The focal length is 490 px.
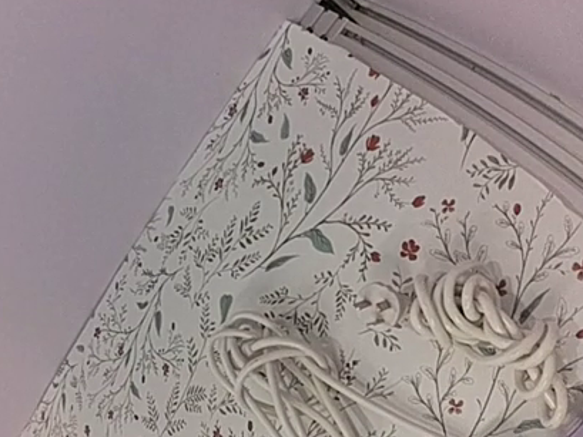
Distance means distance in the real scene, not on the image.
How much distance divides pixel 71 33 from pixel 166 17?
0.332ft

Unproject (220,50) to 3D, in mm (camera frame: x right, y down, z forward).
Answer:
(-79, -193, 531)

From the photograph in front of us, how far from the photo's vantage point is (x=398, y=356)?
0.35 m

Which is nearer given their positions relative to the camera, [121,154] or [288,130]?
[288,130]

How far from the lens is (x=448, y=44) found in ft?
1.41

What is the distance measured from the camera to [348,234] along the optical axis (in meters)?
0.41

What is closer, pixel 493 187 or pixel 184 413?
pixel 493 187

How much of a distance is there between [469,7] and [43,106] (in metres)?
0.42

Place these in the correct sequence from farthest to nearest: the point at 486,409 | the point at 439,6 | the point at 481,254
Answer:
1. the point at 439,6
2. the point at 481,254
3. the point at 486,409

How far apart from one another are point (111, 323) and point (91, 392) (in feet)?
0.36

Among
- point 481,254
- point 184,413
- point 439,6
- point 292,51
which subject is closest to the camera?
point 481,254

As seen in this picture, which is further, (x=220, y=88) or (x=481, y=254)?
(x=220, y=88)

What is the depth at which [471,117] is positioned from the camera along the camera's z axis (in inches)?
14.90

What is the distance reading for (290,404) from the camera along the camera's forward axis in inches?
14.58

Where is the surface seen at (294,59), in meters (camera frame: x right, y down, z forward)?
(0.005, -0.175, 0.518)

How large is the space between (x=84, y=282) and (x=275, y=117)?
1.162 feet

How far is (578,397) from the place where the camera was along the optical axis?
260 mm

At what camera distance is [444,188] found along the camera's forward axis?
1.202ft

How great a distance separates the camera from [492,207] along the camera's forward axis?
0.34 meters

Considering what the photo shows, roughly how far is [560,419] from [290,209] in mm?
305

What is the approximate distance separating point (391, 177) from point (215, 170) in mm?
233

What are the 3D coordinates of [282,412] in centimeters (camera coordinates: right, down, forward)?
(-0.5, 14.5, 34.5)

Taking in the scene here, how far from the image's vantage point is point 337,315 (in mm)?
400
